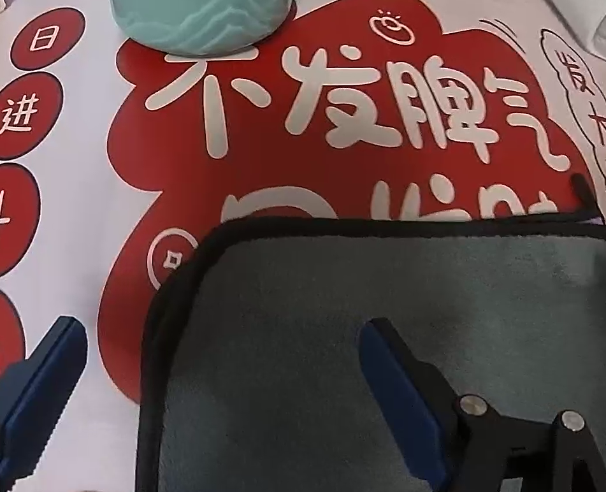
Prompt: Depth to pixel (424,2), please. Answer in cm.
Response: approx. 26.6 cm

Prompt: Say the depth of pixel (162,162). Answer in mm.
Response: approx. 179 mm

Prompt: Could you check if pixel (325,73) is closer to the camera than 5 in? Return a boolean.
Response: false

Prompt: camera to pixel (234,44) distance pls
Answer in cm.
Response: approx. 19.4 cm

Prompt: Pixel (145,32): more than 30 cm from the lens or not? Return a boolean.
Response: false

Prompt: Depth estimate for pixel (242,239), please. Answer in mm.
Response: approx. 163 mm

